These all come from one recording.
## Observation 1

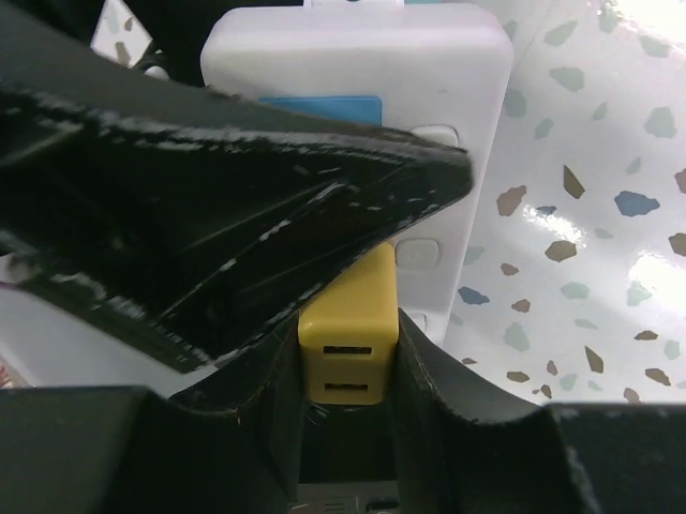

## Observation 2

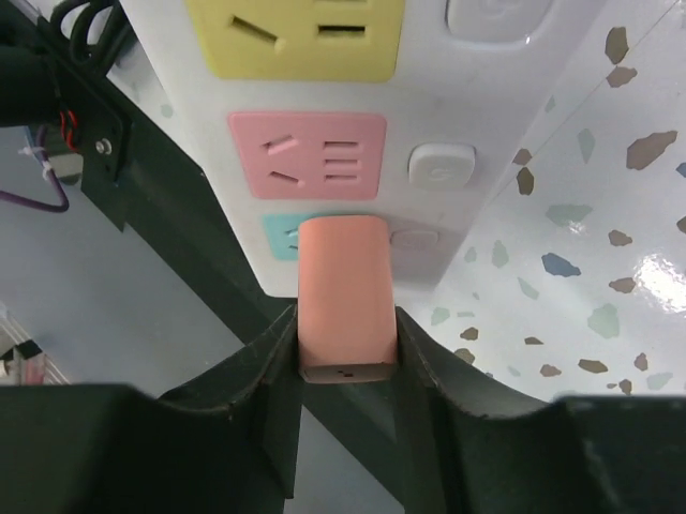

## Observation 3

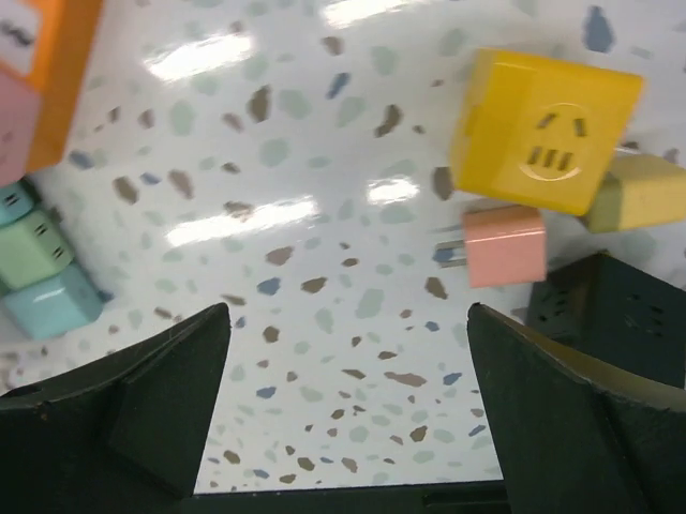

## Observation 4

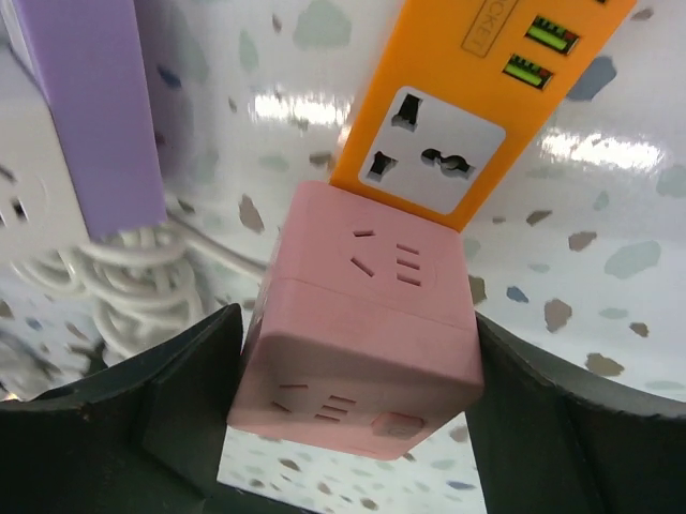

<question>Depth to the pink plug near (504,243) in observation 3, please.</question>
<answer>About 229 mm from the camera.</answer>
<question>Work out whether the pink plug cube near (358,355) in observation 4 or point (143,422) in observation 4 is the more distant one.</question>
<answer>The pink plug cube near (358,355) in observation 4 sits farther back.</answer>
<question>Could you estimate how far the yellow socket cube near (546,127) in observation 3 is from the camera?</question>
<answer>Roughly 170 mm from the viewpoint.</answer>
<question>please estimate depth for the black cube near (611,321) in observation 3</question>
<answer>Estimated at 202 mm.</answer>
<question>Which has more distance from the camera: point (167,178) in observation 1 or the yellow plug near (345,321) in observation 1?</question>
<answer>My answer is the yellow plug near (345,321) in observation 1.</answer>
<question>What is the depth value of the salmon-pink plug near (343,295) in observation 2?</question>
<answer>That's 116 mm.</answer>
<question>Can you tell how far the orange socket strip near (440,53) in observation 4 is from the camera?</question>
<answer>It's 113 mm away.</answer>
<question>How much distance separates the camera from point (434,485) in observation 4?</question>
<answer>Roughly 317 mm from the viewpoint.</answer>
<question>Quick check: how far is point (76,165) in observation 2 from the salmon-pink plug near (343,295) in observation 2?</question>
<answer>That's roughly 412 mm.</answer>
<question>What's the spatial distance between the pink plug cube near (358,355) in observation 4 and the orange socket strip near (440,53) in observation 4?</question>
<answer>Around 83 mm, point to point.</answer>
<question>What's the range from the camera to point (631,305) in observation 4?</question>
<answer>It's about 181 mm away.</answer>
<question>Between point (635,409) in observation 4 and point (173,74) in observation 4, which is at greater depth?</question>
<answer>The more distant is point (173,74) in observation 4.</answer>
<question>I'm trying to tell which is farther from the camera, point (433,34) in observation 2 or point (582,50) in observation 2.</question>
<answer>Point (582,50) in observation 2 sits farther back.</answer>
